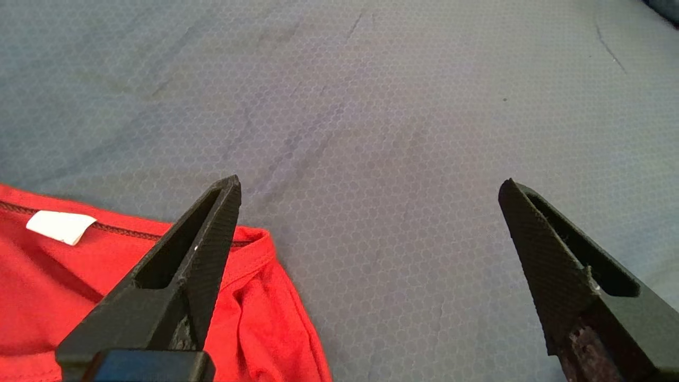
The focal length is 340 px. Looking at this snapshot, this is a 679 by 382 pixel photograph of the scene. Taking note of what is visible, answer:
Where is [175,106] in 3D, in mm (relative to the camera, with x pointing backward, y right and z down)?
(-253, -122, -63)

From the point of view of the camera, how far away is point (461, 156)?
282 mm

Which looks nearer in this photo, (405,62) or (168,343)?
(168,343)

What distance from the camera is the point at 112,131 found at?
0.23 metres

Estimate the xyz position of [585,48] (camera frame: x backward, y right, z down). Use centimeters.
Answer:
(-39.3, 28.6, -16.6)

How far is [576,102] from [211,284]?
391 millimetres

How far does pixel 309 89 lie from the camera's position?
285mm

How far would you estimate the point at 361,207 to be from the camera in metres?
0.24

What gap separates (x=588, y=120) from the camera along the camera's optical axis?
13.17 inches

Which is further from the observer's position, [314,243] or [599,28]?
[599,28]

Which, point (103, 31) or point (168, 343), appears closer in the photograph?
point (168, 343)

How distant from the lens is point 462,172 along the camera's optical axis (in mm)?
275

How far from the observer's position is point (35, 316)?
0.563ft

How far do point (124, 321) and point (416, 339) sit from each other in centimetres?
17.9

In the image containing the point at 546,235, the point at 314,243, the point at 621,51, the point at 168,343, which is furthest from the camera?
the point at 621,51

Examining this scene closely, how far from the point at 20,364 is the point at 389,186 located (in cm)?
22.7

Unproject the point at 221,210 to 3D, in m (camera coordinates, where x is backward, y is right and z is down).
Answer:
(-0.096, -0.033, 0.005)

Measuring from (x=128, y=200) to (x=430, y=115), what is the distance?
23.8 cm

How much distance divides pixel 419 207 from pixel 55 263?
0.23 metres

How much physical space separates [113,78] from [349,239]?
0.697 feet

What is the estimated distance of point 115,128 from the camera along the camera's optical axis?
235 millimetres

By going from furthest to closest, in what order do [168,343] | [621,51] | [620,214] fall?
[621,51], [620,214], [168,343]

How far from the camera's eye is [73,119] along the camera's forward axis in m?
0.23
